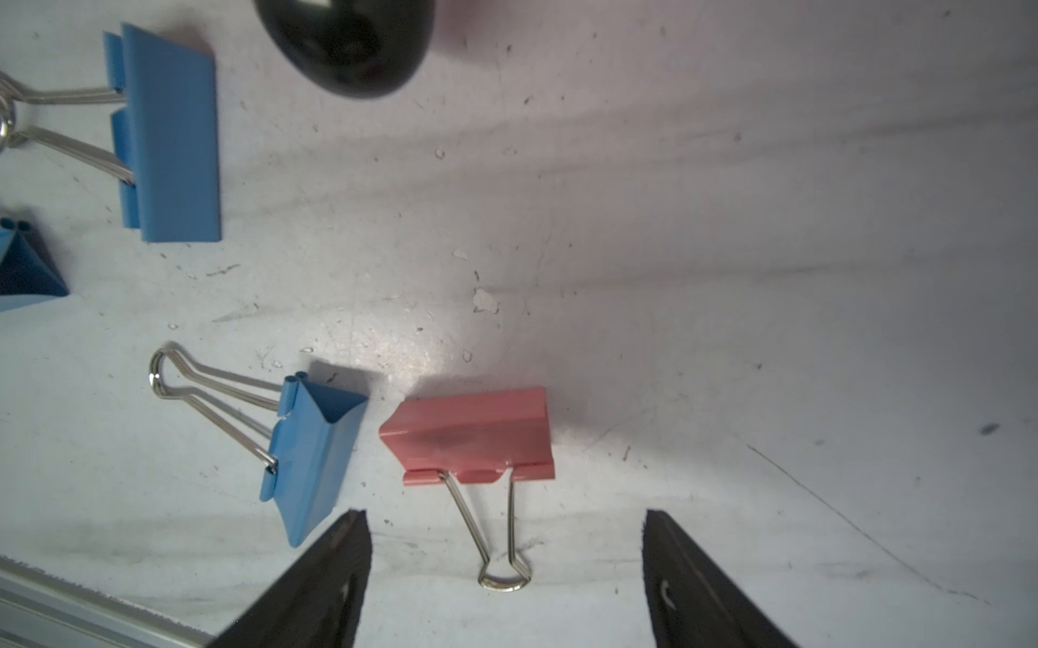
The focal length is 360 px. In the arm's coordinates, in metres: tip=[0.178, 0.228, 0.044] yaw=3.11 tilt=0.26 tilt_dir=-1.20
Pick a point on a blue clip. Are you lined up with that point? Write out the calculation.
Blue clip: at (319, 410)
Going straight down, the gripper lands at: (515, 484)
Error right in the image ≈ -0.061 m
Error up in the image ≈ 0.021 m
Image right, in the arm's axes = (cos(yaw), sin(yaw)) = (cos(3.11), sin(3.11)) = (-1.000, 0.032)
Image up, in the arm's axes = (-sin(yaw), cos(yaw)) = (-0.032, -1.000)
Move = error right * image right + error up * image up = -0.061 * (-1.000, 0.032) + 0.021 * (-0.032, -1.000) = (0.060, -0.023) m
Target = tip + move = (0.178, 0.228) + (0.060, -0.023) = (0.238, 0.205) m
Distance to move = sqrt(0.060^2 + (-0.023)^2) = 0.064 m
Lined up (within 0.02 m)? 0.064 >= 0.02, so no
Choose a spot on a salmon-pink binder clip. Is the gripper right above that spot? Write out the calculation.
Salmon-pink binder clip: at (463, 437)
Going straight down, the gripper lands at: (515, 484)
Error right in the image ≈ -0.015 m
Error up in the image ≈ 0.016 m
Image right, in the arm's axes = (cos(yaw), sin(yaw)) = (cos(3.11), sin(3.11)) = (-1.000, 0.032)
Image up, in the arm's axes = (-sin(yaw), cos(yaw)) = (-0.032, -1.000)
Move = error right * image right + error up * image up = -0.015 * (-1.000, 0.032) + 0.016 * (-0.032, -1.000) = (0.014, -0.016) m
Target = tip + move = (0.178, 0.228) + (0.014, -0.016) = (0.192, 0.212) m
Distance to move = sqrt(0.014^2 + (-0.016)^2) = 0.021 m
Lined up (within 0.02 m)? 0.021 >= 0.02, so no
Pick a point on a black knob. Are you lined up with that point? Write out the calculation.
Black knob: at (354, 44)
Going straight down, the gripper lands at: (515, 484)
Error right in the image ≈ -0.027 m
Error up in the image ≈ 0.101 m
Image right, in the arm's axes = (cos(yaw), sin(yaw)) = (cos(3.11), sin(3.11)) = (-1.000, 0.032)
Image up, in the arm's axes = (-sin(yaw), cos(yaw)) = (-0.032, -1.000)
Move = error right * image right + error up * image up = -0.027 * (-1.000, 0.032) + 0.101 * (-0.032, -1.000) = (0.024, -0.102) m
Target = tip + move = (0.178, 0.228) + (0.024, -0.102) = (0.202, 0.126) m
Distance to move = sqrt(0.024^2 + (-0.102)^2) = 0.105 m
Lined up (within 0.02 m)? 0.105 >= 0.02, so no
